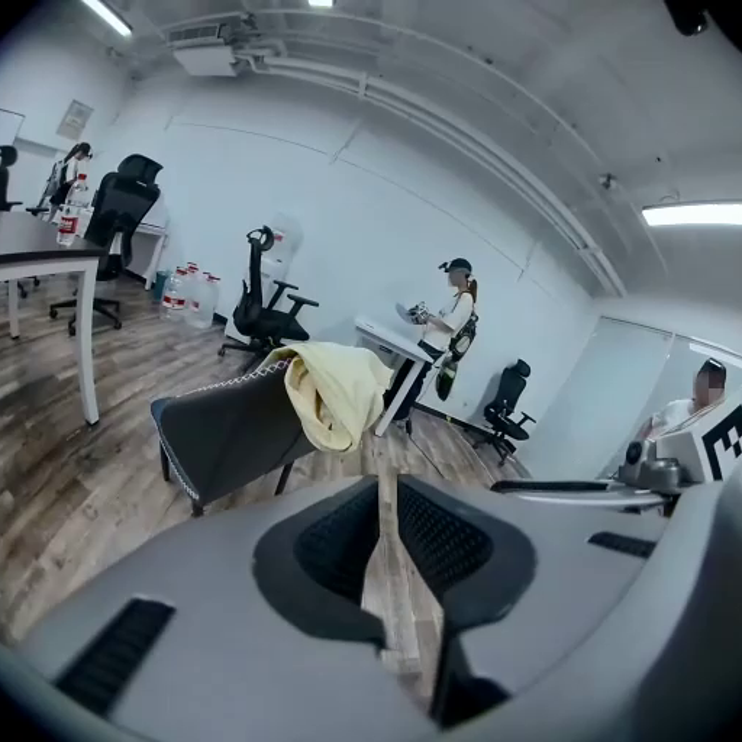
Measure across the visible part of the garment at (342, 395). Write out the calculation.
True span ≈ 13.6 cm
Opposite edges: (308, 342), (364, 430)
Span in the image = sqrt((364 - 308)^2 + (430 - 342)^2) = 104 px
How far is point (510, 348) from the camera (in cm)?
246.9
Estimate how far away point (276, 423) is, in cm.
33.8
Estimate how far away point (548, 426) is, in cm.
251.4
